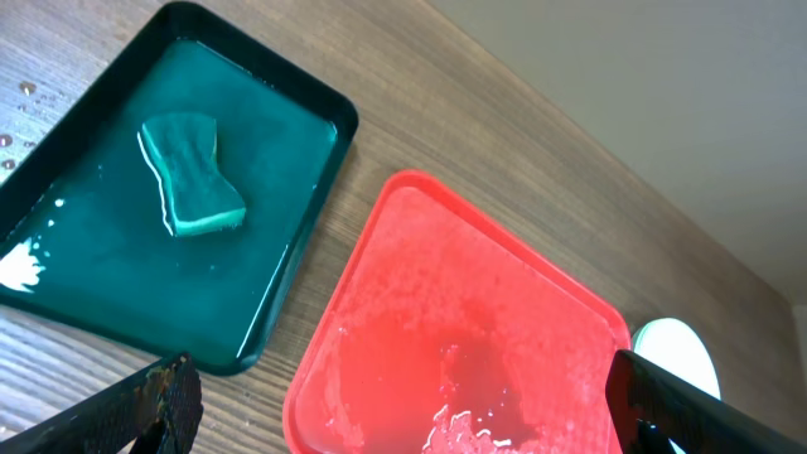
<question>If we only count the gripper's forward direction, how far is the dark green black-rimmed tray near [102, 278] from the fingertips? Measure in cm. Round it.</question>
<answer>17 cm</answer>
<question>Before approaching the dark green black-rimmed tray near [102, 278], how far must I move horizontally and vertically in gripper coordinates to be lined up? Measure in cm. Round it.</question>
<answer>21 cm to the left and 9 cm down</answer>
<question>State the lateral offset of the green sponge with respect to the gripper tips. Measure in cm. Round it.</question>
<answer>16 cm to the left</answer>
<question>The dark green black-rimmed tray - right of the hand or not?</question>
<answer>no</answer>
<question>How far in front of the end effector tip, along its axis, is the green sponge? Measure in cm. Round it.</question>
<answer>22 cm</answer>
